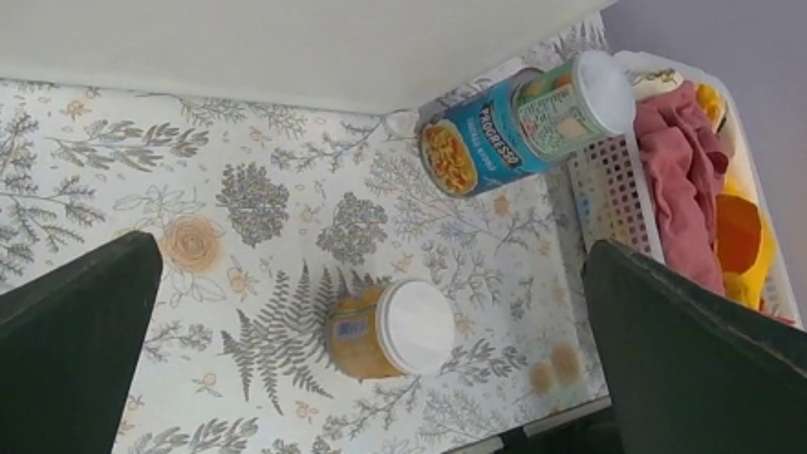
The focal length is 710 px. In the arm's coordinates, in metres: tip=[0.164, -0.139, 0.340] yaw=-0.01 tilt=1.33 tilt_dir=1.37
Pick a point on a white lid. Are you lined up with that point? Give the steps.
White lid: pixel (416, 319)
Where the gripper would land if lowered straight down: (9, 379)
Gap right in the image ≈ 0.234 m
Gap up in the image ≈ 0.047 m
Image right, in the arm's axes = (cos(yaw), sin(yaw)) = (cos(-0.01), sin(-0.01)) = (1.000, -0.010)
Image up, in the arm's axes = (-sin(yaw), cos(yaw)) = (0.010, 1.000)
Move = gap right · image right + gap up · image up = 0.234 · (1.000, -0.010) + 0.047 · (0.010, 1.000) = (0.234, 0.045) m
Goal = tip + move = (0.164, -0.139) + (0.234, 0.045) = (0.398, -0.094) m
Length of the move = √(0.234² + 0.045²) = 0.238 m
Lined up (within 0.02 m)? 0.238 ≥ 0.02, so no
